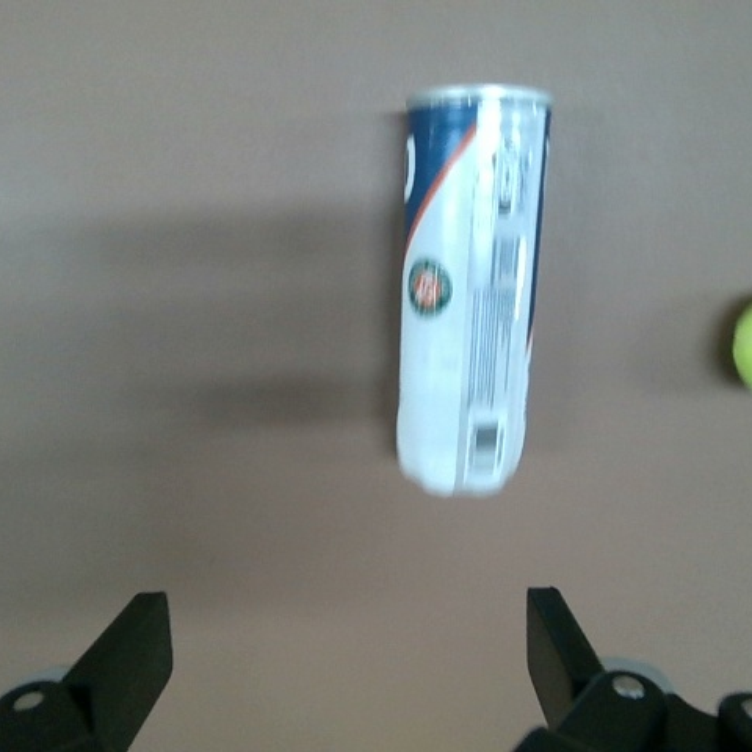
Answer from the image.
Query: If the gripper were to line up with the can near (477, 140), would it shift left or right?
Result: I'd say right.
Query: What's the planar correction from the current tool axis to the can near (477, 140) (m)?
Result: Shift 0.053 m right and 0.156 m up.
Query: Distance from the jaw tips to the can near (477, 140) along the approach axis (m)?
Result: Something like 0.137 m.
